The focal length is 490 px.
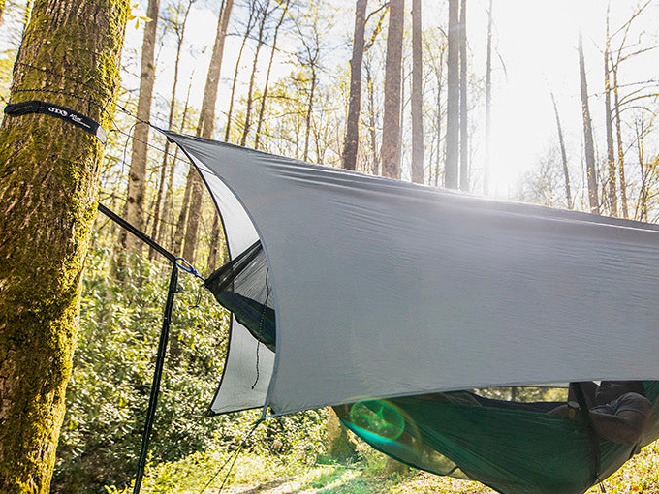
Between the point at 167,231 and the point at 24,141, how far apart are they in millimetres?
9126

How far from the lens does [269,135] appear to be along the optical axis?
33.8 ft

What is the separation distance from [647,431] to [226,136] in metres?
9.55

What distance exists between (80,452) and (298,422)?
2096 millimetres

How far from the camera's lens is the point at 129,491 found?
463 centimetres

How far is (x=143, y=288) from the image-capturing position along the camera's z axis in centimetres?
622

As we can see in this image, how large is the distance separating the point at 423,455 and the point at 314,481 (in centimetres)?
302

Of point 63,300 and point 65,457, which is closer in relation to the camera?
point 63,300

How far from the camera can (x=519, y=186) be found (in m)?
11.9

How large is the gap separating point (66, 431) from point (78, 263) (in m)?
3.70

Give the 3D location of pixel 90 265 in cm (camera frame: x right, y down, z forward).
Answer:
(-206, 18, 517)

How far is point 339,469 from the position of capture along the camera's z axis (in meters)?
4.66

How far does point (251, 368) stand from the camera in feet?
8.10

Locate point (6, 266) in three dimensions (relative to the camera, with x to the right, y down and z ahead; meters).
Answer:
(-0.72, 0.05, 1.37)

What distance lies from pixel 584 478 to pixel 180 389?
15.4ft

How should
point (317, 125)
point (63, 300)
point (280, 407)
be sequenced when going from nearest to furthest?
point (280, 407) → point (63, 300) → point (317, 125)

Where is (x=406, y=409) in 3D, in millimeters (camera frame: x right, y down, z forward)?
(261, 508, 1502)

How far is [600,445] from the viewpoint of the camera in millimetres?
1428

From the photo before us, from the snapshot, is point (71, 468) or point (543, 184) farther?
point (543, 184)

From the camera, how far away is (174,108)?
10722mm

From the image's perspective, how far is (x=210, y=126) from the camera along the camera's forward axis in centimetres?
707

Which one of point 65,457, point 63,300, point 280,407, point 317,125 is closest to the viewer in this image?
point 280,407

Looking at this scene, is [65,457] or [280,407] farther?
[65,457]
